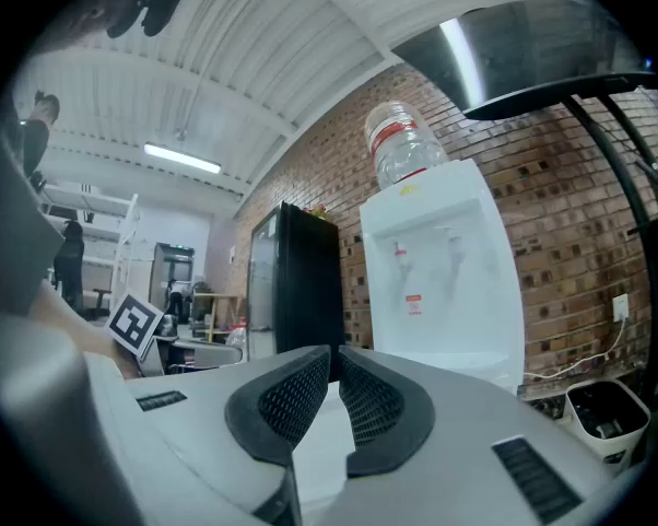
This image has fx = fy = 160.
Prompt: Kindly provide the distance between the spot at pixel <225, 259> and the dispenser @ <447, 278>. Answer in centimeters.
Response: 375.7 centimeters

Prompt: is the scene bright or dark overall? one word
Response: Bright

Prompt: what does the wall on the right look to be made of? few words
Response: Brown and tan bricks

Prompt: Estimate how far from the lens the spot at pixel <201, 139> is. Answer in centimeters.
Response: 186.1 centimeters

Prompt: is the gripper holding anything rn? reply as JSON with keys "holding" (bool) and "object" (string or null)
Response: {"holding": false, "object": null}

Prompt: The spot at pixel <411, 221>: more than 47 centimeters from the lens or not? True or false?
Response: false

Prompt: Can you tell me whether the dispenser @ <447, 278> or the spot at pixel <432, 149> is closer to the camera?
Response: the dispenser @ <447, 278>

